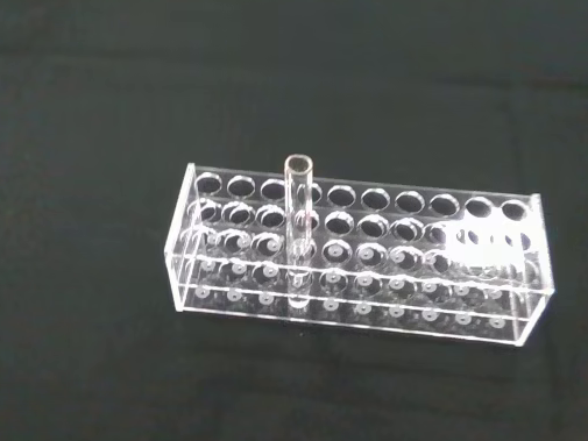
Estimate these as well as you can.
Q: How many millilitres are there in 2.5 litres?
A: 2,500 millilitres
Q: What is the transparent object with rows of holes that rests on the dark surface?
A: It is a clear test tube rack.
Q: Give me the range from the camera to the point at (x=397, y=303).
A: It's 49.1 centimetres away.
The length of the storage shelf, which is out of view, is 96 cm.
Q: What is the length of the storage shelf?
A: The length of the storage shelf is 96 cm.
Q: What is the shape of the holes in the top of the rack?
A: The holes in the top of the rack are circular.
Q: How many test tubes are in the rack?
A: There is one test tube in the rack.
